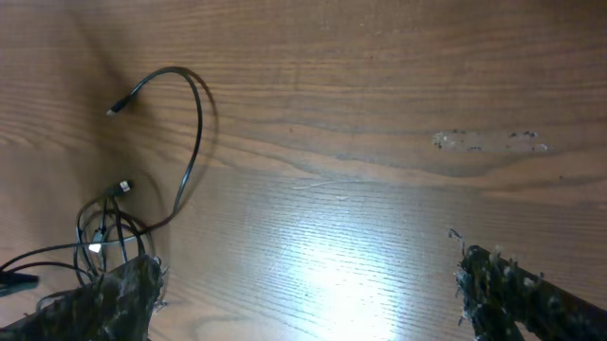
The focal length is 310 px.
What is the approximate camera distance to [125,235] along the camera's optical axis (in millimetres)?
416

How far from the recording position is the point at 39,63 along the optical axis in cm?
42.6

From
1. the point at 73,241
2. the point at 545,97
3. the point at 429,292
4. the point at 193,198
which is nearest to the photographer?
the point at 545,97

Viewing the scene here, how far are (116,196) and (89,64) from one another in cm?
17.4

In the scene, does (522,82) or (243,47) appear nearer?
(522,82)

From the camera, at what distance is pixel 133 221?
0.407 metres

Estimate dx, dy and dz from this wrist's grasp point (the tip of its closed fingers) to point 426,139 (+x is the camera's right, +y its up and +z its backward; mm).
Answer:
(109, 60, -171)

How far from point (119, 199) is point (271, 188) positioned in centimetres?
22.9

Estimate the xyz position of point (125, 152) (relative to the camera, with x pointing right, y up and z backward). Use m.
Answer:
(-0.224, 0.022, -0.392)

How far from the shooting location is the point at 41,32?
41.5 centimetres

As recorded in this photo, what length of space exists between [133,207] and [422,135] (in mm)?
362

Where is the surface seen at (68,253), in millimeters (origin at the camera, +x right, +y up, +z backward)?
(-355, -129, -467)

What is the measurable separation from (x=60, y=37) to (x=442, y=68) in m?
0.470

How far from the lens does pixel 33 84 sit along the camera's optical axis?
0.436 m

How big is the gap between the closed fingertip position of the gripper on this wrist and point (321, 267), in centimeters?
23.6

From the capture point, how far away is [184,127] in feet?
1.162

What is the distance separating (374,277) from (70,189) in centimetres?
43.6

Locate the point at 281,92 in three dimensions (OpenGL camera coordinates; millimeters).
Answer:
(-19, 76, -306)

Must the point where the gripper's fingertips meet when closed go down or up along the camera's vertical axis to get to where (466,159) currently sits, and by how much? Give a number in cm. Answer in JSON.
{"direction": "up", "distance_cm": 4.3}

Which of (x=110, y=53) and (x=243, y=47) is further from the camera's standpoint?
(x=110, y=53)

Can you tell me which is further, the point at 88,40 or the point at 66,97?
the point at 66,97

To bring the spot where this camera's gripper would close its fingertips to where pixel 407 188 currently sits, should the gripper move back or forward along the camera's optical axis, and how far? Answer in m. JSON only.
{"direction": "forward", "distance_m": 0.183}

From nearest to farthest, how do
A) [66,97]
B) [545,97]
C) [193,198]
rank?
1. [545,97]
2. [193,198]
3. [66,97]

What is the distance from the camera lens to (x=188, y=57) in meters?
0.338

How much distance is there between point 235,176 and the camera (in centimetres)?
33.9

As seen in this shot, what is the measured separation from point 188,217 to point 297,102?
0.639ft

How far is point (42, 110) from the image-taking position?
43.9cm
